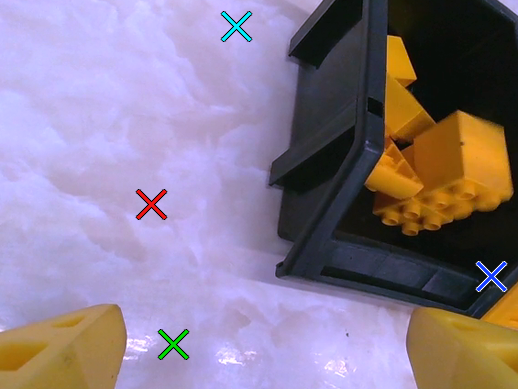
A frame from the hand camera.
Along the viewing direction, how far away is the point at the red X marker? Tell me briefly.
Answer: Somewhere near 16.3 centimetres.
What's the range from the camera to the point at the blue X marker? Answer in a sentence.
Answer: Its depth is about 17.8 centimetres.
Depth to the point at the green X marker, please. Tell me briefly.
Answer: Estimated at 14.9 centimetres.
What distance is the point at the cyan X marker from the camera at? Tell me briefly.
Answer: Around 21.8 centimetres.
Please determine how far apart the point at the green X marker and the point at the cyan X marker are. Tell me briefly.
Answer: About 17.9 centimetres.
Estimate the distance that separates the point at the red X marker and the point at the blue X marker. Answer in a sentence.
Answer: It comes to 17.0 centimetres.
